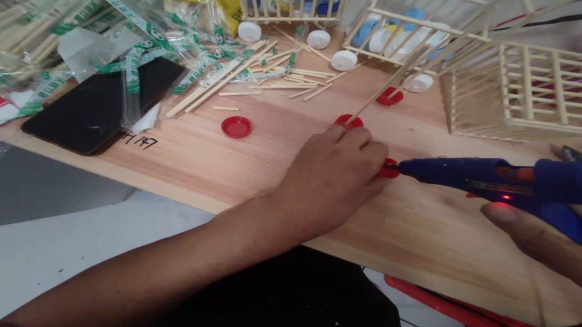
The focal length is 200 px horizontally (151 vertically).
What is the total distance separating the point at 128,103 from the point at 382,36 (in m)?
0.30

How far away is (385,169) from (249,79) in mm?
213

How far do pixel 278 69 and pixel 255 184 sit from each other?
199 millimetres

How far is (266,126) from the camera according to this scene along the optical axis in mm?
225

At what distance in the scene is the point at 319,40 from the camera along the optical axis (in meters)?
0.24

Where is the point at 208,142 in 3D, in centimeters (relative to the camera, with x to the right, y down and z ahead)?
(-9.1, -3.1, 20.9)

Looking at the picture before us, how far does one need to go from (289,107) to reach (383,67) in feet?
0.55

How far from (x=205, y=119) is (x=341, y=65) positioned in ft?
0.64

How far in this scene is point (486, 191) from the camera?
0.15m

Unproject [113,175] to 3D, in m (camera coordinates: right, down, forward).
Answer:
(-0.175, 0.015, 0.189)

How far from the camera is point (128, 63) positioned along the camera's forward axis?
0.18m

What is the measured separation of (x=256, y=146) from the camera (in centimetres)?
21.6

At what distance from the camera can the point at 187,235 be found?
0.582 feet

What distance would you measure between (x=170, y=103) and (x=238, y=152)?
11.5 centimetres

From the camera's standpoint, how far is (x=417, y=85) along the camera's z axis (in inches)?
9.94

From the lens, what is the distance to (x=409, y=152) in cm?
24.5

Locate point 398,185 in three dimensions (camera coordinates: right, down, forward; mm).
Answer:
(120, 31, 237)

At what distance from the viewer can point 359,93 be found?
0.844 feet
